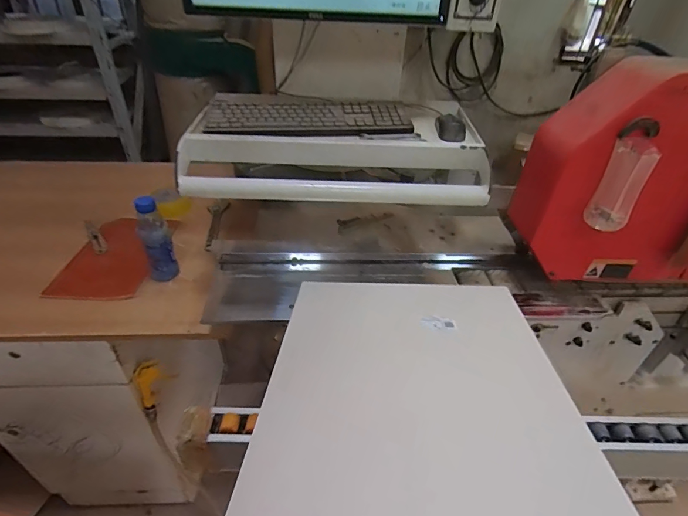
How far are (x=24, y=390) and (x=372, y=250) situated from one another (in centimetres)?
94.5

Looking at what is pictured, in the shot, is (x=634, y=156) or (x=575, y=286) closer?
(x=634, y=156)

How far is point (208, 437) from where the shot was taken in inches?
22.98

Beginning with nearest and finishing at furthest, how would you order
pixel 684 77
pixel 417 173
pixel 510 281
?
pixel 684 77
pixel 510 281
pixel 417 173

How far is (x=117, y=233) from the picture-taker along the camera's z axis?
1066 mm

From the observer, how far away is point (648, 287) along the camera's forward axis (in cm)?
90.9

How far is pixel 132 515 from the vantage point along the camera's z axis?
1365 millimetres

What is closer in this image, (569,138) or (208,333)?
(569,138)

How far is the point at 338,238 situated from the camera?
3.124ft

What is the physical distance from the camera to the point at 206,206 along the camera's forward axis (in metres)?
1.194

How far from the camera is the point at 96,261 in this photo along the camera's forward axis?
1001mm

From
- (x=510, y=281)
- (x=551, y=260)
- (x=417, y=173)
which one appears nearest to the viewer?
(x=551, y=260)

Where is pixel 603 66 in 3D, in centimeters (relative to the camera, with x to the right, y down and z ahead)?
(46.6, -34.4, 72.1)

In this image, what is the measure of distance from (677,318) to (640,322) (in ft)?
0.416

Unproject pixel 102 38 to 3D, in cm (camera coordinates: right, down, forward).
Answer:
(-133.2, -121.1, 221.1)

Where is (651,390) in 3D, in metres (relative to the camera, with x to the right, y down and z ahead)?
(0.858, 0.371, 1.121)

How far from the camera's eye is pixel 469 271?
0.932 meters

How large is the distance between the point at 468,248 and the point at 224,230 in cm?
66.7

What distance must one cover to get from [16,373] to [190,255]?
0.504 meters

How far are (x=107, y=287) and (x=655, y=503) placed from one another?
1.955 metres

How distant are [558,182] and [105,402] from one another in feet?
3.903

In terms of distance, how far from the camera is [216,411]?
61.9cm

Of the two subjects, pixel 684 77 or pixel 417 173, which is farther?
pixel 417 173
